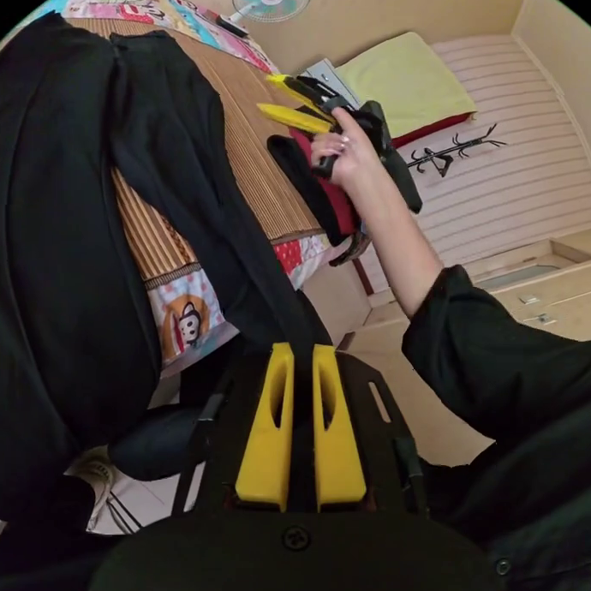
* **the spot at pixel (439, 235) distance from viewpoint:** 2.45 meters
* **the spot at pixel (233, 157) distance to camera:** 0.52 meters
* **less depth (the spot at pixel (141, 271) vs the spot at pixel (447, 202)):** the spot at pixel (141, 271)
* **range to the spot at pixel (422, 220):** 2.47 meters
